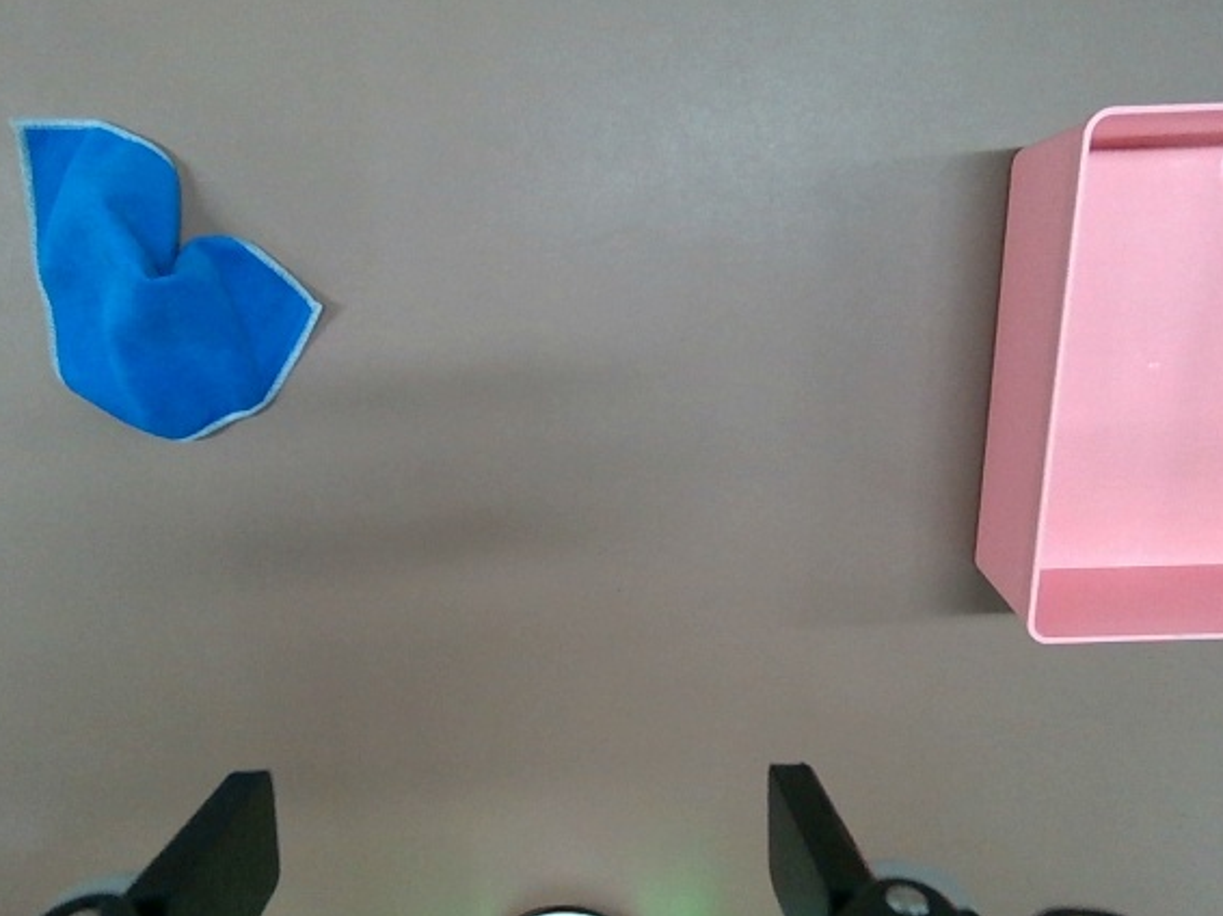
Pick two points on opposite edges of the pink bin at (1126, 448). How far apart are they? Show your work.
Physical size ≈ 32.8 cm
Opposite edges: (1122, 109), (1122, 638)
Size in pixels = 638 − 109 = 529 px
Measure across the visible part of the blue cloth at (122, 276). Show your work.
Physical size ≈ 21.4 cm
Opposite edges: (28, 186), (261, 409)
Size in pixels = √((261 − 28)² + (409 − 186)²) = 323 px
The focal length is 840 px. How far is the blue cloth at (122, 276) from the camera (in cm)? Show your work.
Depth = focal length × physical size ÷ size in pixels = 840 × 21.4 ÷ 323 = 55.7 cm
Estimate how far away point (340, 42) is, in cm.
54.1
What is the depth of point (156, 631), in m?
0.66
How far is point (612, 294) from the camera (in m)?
0.58
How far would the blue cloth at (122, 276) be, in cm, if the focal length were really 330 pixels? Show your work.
Depth = focal length × physical size ÷ size in pixels = 330 × 21.4 ÷ 323 = 21.9 cm
